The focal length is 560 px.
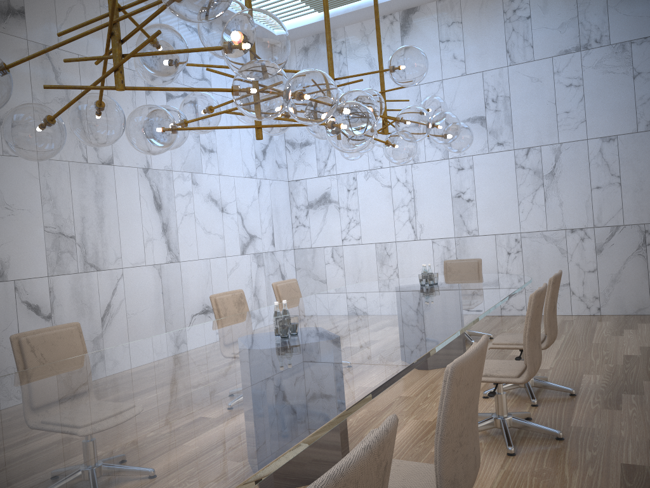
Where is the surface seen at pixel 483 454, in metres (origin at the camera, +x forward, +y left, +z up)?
(3.50, -0.98, -1.31)

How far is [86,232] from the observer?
641 centimetres

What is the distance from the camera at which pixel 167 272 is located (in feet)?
24.6

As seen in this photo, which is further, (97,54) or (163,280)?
(163,280)

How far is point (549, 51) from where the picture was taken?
815cm

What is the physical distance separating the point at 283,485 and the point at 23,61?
2544 millimetres

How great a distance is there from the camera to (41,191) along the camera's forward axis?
5.96 meters

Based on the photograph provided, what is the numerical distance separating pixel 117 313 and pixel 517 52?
6.68 m

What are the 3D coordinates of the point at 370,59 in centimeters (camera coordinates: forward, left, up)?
(947, -76, 310)

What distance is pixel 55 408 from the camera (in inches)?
88.0

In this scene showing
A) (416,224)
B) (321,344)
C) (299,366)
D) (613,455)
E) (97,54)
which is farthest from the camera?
(416,224)

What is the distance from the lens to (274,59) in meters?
2.25

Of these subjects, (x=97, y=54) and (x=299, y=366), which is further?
(x=97, y=54)

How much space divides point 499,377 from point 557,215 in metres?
5.29

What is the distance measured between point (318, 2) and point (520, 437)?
7.32 m

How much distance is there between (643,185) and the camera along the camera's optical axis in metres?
7.67

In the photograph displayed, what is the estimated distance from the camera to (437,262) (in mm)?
9088

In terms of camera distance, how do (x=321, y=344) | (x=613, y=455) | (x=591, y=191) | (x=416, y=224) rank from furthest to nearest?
(x=416, y=224) → (x=591, y=191) → (x=613, y=455) → (x=321, y=344)

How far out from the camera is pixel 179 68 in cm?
310

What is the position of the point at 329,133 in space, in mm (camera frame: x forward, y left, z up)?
(3027, -26, 592)

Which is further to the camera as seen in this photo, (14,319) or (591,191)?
(591,191)

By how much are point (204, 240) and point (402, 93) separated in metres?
4.01

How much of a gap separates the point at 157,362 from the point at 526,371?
2.34 meters
